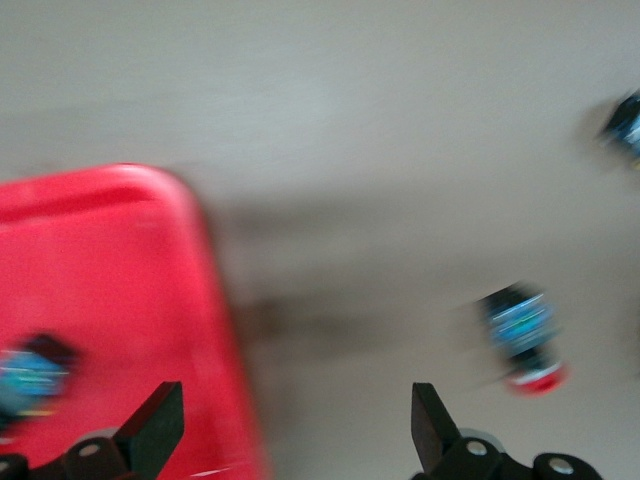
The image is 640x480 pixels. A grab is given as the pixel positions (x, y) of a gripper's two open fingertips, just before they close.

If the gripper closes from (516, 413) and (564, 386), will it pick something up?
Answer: No

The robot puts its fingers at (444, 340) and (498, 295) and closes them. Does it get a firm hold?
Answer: No

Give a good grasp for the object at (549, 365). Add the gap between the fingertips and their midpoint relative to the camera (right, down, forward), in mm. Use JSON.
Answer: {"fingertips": [[493, 358], [546, 315]], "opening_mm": 54, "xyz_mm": [155, 73, 304]}

